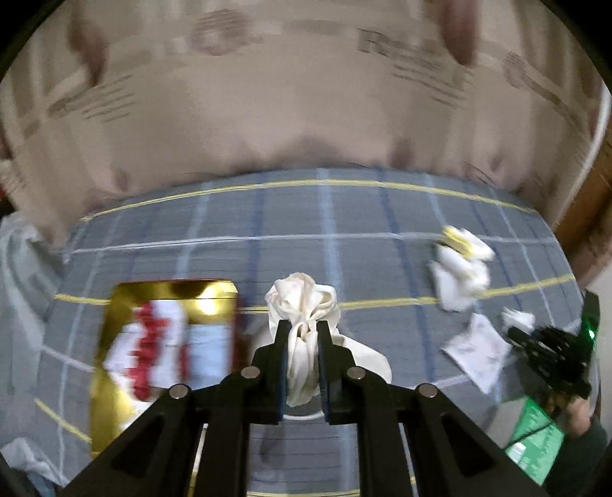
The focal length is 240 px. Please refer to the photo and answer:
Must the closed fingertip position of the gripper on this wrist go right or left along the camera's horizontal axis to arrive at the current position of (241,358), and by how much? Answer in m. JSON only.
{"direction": "left", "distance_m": 0.059}

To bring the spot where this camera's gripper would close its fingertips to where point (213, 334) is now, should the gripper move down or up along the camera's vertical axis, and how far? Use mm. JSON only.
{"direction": "down", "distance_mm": 36}

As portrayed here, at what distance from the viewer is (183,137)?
314 mm

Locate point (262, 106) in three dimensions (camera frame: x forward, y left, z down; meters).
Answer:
(0.292, 0.058, -0.237)

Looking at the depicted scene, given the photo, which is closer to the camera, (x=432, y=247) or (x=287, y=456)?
(x=287, y=456)

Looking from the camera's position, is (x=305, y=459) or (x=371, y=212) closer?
(x=305, y=459)

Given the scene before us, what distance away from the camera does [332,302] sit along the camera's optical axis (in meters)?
0.12

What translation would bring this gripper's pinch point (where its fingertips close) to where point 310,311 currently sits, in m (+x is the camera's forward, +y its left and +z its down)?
(-0.009, -0.005, -0.009)

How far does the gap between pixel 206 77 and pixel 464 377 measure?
1.710 feet

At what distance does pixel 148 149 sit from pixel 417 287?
0.49 meters

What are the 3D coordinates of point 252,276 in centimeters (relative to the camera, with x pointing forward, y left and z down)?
(29.4, 6.3, 1.7)

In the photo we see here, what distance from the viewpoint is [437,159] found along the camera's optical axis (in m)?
0.37

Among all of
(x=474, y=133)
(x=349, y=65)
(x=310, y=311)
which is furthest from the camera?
(x=474, y=133)

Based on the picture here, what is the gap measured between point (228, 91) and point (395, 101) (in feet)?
0.85

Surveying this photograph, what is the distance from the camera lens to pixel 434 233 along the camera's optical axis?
33.6cm

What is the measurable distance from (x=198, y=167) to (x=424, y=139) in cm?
41.3

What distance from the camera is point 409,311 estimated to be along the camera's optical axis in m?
0.26

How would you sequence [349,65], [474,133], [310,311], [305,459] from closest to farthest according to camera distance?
1. [310,311]
2. [305,459]
3. [349,65]
4. [474,133]

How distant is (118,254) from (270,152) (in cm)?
32.0

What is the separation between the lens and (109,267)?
0.999 feet

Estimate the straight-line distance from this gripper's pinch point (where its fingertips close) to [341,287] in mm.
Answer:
162

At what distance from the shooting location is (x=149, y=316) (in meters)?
0.21

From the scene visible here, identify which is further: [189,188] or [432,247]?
[189,188]

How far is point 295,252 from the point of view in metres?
0.32

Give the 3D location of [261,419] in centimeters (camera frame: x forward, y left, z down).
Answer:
(6.2, 1.3, 4.9)

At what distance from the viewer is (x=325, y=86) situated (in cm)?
27.4

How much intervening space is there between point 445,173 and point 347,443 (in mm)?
501
